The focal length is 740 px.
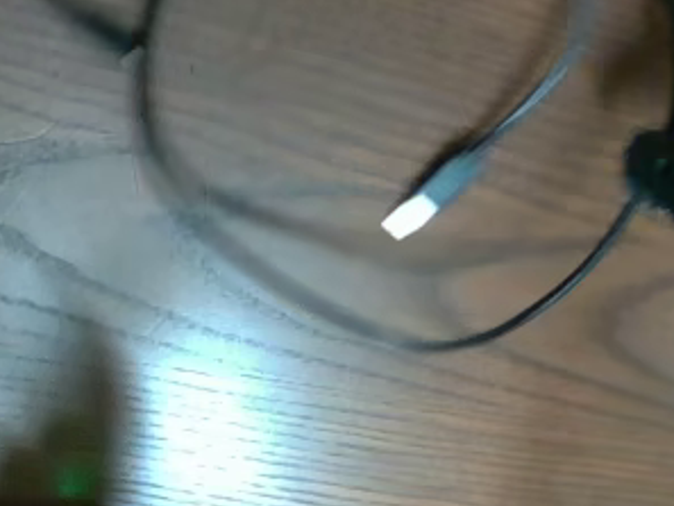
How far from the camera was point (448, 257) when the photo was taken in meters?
0.339

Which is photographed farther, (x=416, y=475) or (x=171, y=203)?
(x=416, y=475)

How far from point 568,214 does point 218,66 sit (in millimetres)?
168

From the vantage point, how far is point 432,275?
1.117ft

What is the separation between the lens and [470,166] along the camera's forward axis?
0.326 meters

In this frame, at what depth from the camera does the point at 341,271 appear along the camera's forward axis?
331 millimetres

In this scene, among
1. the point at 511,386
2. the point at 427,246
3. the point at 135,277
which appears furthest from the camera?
the point at 511,386

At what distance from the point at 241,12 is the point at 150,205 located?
8.4 centimetres

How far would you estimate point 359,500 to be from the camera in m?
0.375

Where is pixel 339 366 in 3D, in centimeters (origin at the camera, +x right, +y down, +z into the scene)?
(0.1, 5.4, 34.7)

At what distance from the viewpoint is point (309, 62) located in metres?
0.299

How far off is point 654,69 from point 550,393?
0.517 feet

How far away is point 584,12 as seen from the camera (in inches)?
12.38

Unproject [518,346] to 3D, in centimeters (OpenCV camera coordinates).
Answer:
(8.7, 4.6, 36.2)

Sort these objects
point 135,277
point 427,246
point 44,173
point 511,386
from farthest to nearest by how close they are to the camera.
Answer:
point 511,386 → point 427,246 → point 135,277 → point 44,173

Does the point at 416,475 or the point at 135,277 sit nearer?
the point at 135,277

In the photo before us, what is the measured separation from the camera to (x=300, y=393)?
1.142ft

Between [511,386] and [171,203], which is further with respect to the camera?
[511,386]

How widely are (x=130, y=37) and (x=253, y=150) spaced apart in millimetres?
64

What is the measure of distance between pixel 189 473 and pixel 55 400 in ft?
0.244

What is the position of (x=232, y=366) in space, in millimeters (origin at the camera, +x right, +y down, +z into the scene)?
(-49, 53, 336)

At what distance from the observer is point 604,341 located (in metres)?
0.370

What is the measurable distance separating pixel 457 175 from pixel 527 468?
0.166 metres
